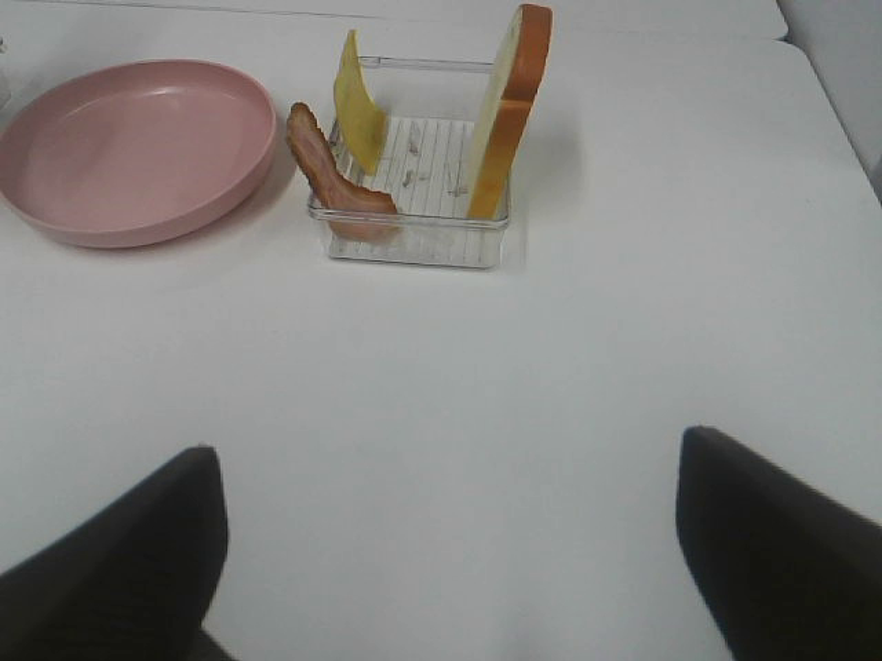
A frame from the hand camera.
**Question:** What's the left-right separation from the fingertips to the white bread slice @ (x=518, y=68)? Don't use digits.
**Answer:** five centimetres to the right

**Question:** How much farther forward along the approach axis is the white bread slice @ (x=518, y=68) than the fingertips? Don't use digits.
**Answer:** thirty-four centimetres

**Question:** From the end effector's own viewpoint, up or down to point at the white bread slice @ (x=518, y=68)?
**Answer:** up

